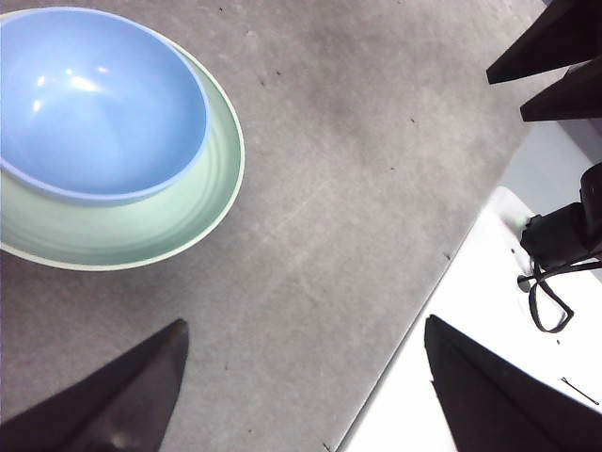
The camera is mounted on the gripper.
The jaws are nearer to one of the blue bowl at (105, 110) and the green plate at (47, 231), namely the green plate.
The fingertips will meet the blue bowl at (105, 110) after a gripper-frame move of 146 mm to the left, 41 mm up and 212 mm forward.
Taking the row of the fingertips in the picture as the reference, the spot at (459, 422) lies below it.
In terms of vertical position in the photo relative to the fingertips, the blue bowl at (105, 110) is further up.
